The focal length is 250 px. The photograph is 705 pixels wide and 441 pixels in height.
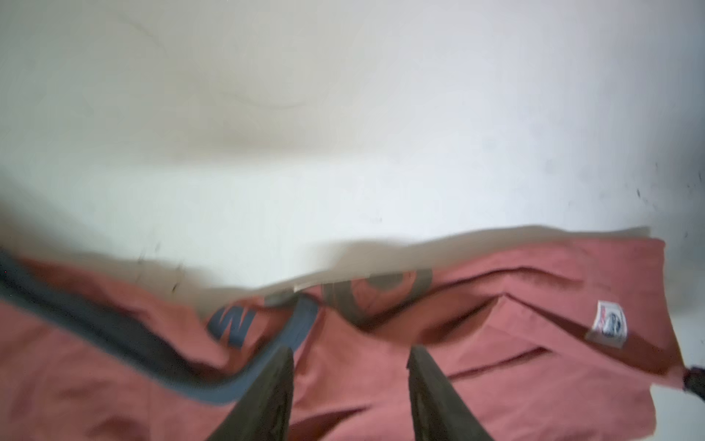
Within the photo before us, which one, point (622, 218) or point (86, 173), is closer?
point (86, 173)

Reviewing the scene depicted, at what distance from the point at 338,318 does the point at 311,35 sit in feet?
0.69

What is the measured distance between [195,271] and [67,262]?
81 mm

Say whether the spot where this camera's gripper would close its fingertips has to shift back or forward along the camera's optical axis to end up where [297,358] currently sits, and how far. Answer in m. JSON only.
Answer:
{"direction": "forward", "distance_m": 0.096}

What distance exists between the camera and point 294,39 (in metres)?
0.19

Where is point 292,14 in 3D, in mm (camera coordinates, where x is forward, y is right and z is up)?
(190, -46, 149)

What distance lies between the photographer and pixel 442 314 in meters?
0.21

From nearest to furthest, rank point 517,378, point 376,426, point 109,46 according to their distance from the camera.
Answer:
point 109,46
point 376,426
point 517,378

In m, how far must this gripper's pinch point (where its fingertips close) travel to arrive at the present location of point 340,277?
0.12

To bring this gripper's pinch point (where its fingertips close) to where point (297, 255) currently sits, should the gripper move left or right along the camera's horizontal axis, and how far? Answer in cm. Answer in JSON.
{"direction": "left", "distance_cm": 4.4}

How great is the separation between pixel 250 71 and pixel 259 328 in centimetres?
18.2

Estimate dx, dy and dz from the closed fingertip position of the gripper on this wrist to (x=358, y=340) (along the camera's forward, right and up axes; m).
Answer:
(0.096, 0.006, -0.035)

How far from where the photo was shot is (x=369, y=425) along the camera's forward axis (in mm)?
221

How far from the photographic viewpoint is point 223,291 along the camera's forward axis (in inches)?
7.52

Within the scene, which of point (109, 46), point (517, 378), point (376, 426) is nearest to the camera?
point (109, 46)

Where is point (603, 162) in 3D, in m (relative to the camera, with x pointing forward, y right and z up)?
(0.261, 0.268, 0.058)

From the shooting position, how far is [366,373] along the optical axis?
0.626 feet

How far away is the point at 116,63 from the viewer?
0.17 metres

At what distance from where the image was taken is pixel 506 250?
228 millimetres

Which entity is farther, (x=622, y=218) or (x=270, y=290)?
(x=622, y=218)

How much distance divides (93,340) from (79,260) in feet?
0.19

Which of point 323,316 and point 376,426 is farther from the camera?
point 376,426

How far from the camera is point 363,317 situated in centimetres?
20.7

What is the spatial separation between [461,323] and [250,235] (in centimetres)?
18.8

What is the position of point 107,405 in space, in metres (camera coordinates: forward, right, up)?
(0.179, -0.178, -0.126)

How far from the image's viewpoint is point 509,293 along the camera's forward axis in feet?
0.73

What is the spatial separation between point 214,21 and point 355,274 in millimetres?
210
